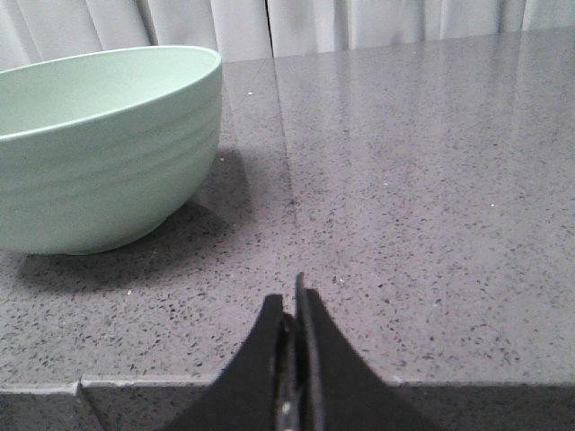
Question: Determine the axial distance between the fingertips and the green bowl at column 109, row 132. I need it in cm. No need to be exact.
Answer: Still 10 cm.

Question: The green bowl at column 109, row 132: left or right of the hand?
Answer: Left, no doubt.

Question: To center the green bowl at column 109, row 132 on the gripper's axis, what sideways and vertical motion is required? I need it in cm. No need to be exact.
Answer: It's 8 cm left and 3 cm up in the gripper's frame.

